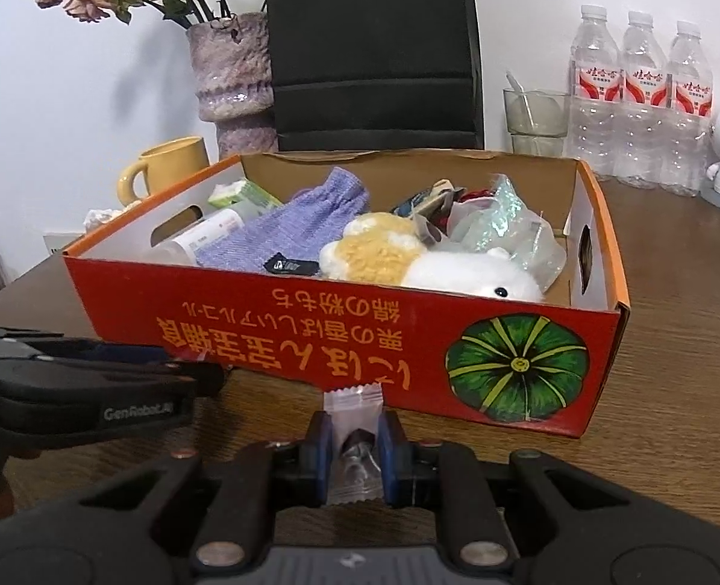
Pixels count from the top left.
Measured from the camera, pixel [121, 374] is 0.145 m away.
Measured from the camera, pixel [559, 356] is 0.162 m away.
Measured from the camera, pixel [666, 309] is 0.259 m away.
